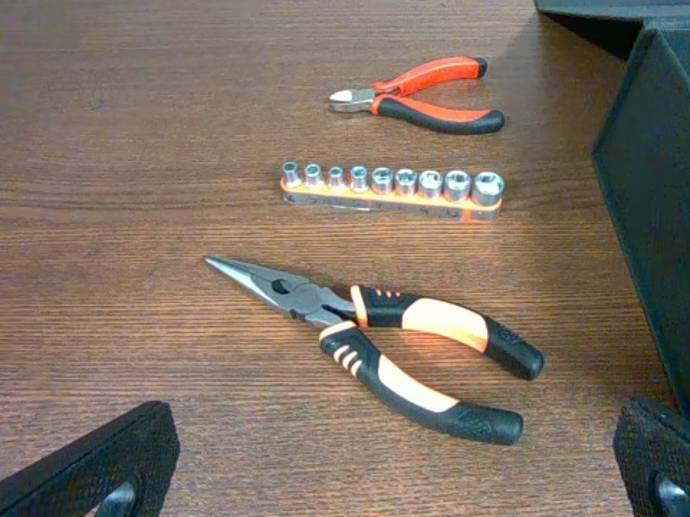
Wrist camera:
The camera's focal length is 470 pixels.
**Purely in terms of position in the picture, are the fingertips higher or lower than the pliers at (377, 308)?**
In the picture, the fingertips appear lower than the pliers at (377, 308).

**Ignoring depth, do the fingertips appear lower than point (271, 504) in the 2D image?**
No.

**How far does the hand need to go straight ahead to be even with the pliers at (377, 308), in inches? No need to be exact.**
4 in from the fingertips.

